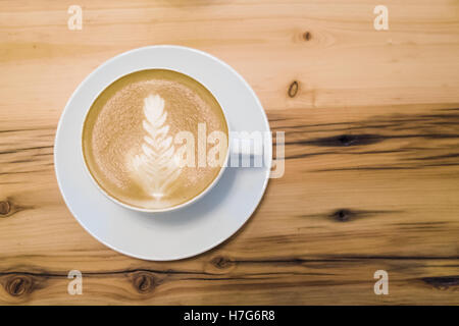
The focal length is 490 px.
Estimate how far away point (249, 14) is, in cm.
38.5
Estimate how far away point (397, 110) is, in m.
0.376
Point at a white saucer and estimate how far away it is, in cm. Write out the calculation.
Location: (187, 219)
Endpoints: (130, 254), (205, 54)
Size in pixels = √((205 - 130)² + (254 - 54)²) = 214 px
Physical size ≈ 15.3 cm
Distance = focal length × physical size / size in pixels = 490 × 15.3 / 214 = 35.0 cm
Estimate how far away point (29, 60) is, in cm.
38.2
